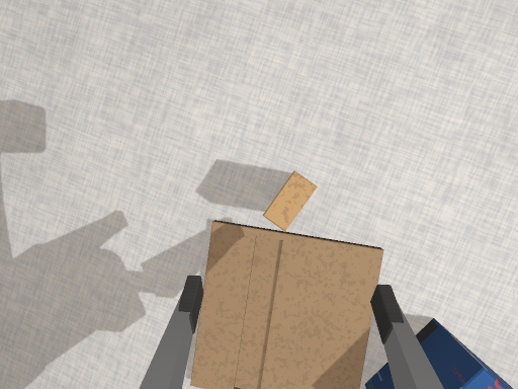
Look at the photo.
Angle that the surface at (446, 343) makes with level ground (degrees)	90
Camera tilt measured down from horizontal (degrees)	82
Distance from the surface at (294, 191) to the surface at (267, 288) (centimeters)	10
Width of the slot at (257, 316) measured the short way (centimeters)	2
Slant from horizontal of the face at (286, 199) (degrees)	0
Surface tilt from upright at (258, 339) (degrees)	90
